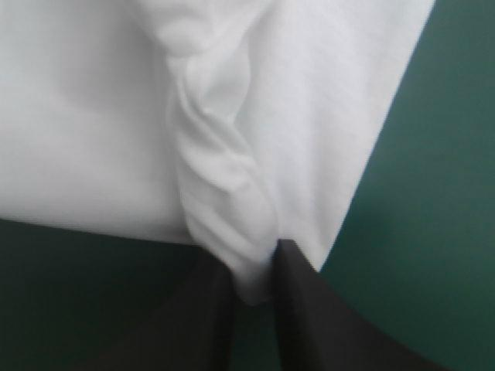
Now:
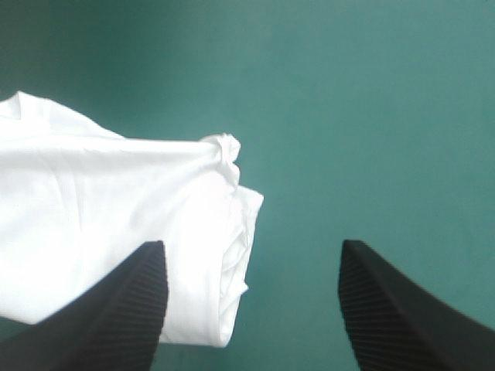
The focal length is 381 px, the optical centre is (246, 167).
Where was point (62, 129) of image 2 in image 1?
out of view
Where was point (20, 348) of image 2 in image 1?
on the gripper
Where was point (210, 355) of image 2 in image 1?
out of view
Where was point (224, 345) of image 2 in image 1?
out of view
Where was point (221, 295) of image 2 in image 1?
out of view
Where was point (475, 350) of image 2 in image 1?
on the gripper
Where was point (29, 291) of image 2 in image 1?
out of view
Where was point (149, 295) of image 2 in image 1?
on the gripper
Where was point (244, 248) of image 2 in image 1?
out of view
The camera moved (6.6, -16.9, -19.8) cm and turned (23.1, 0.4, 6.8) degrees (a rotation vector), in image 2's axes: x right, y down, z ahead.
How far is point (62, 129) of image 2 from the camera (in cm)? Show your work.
In image 1: out of view, so can't triangulate
Depth ≈ 35.1 cm
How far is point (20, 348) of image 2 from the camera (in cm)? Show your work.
In image 1: it moves with the camera, so can't triangulate
Depth ≈ 6.5 cm
